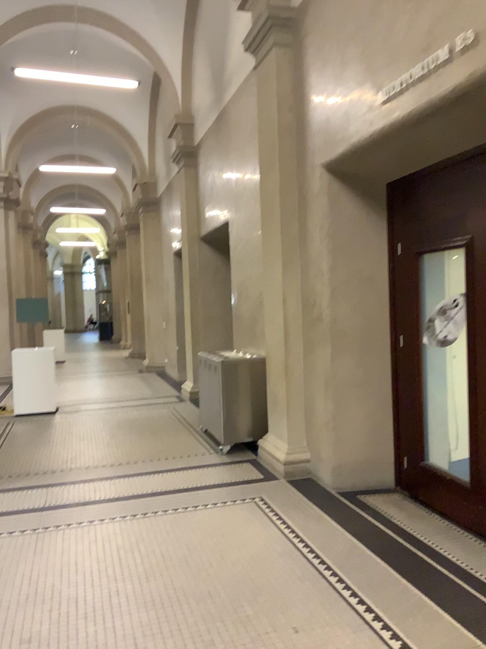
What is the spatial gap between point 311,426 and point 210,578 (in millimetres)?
1816

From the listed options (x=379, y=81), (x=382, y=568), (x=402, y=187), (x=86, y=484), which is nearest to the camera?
(x=382, y=568)

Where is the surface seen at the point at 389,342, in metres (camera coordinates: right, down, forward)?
(1.21, 0.20, 4.43)

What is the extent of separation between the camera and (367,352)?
181 inches

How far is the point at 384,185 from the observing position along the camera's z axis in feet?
14.9

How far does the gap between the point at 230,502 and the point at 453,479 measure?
171 centimetres

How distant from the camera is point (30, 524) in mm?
4020

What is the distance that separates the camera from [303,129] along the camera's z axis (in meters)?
4.80

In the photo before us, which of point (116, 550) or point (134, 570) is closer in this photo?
point (134, 570)

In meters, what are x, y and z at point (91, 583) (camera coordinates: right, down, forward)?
(-0.88, 1.55, 3.15)

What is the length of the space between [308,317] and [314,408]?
785 mm

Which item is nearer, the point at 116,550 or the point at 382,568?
the point at 382,568

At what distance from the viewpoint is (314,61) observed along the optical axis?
15.0 ft

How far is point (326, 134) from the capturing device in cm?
429

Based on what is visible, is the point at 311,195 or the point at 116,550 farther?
the point at 311,195

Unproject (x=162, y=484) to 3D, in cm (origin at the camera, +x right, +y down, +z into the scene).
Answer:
(-70, 146, 473)

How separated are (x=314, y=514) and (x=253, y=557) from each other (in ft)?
2.63

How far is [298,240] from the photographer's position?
193 inches

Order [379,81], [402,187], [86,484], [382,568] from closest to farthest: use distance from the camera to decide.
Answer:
[382,568] < [379,81] < [402,187] < [86,484]

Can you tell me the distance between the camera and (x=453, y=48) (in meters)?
2.86

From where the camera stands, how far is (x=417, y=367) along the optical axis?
429 cm

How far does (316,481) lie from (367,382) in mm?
970

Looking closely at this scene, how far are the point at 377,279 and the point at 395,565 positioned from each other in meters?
2.27
